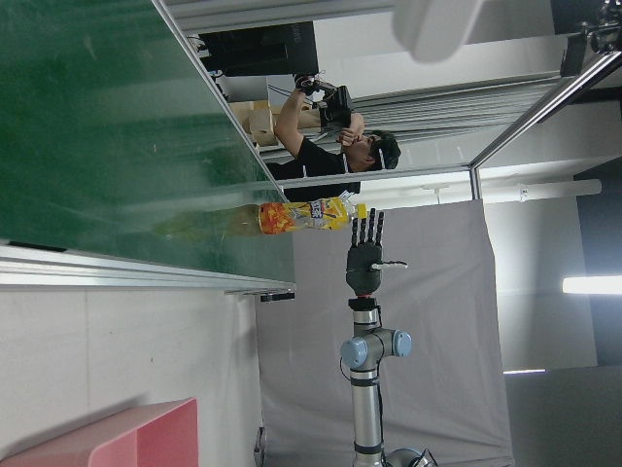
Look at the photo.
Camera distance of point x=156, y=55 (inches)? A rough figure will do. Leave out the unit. 17
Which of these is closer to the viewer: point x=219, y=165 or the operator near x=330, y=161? point x=219, y=165
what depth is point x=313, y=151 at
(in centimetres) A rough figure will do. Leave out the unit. 199
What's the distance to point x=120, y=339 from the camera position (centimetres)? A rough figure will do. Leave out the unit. 72
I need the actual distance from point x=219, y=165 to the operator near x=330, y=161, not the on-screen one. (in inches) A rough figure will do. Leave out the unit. 55
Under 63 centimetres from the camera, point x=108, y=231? yes
